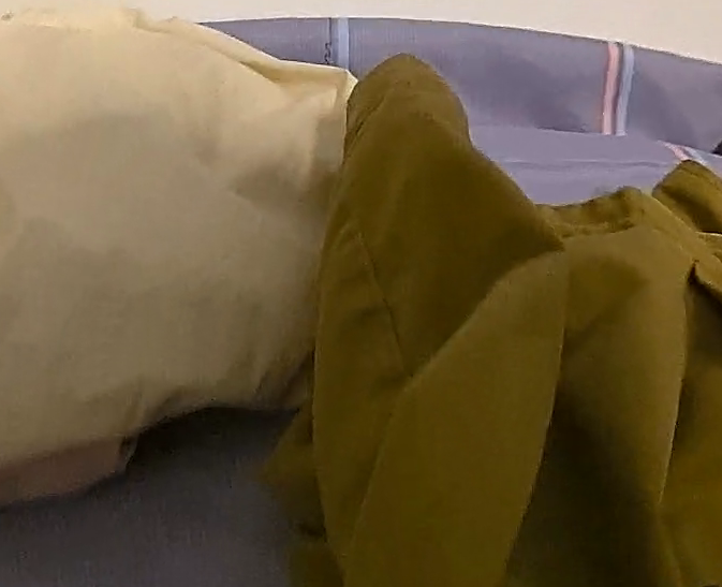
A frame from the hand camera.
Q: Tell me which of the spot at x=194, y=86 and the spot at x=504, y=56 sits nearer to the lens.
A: The spot at x=194, y=86.
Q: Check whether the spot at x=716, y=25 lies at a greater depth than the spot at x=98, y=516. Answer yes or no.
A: Yes.
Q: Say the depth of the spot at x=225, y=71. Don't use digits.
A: Twenty-one centimetres.
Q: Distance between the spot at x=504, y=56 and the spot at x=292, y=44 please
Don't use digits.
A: Eleven centimetres.
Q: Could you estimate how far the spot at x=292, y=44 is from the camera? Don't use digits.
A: Thirty-two centimetres.
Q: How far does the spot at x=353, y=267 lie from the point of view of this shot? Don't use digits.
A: Fifteen centimetres.
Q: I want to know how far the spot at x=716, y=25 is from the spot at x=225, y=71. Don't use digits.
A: Thirty-one centimetres.
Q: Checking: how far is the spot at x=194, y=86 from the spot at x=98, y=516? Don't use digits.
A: Thirteen centimetres.
